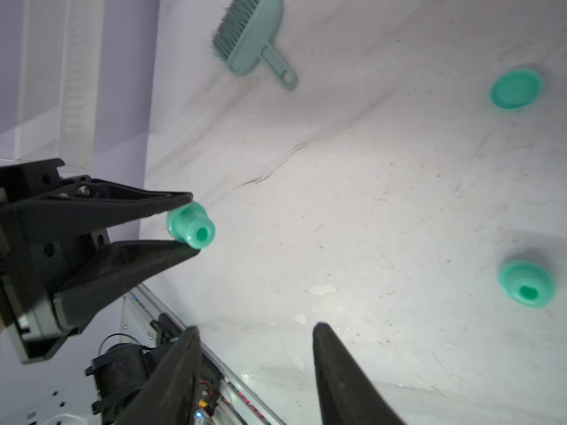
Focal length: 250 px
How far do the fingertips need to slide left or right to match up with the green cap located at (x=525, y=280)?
6.6 inches to the right.
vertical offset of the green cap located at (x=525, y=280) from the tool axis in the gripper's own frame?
1.1 inches down.
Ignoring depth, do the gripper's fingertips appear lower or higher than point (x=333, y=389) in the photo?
Higher.
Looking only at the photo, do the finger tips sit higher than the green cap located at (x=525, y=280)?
No.
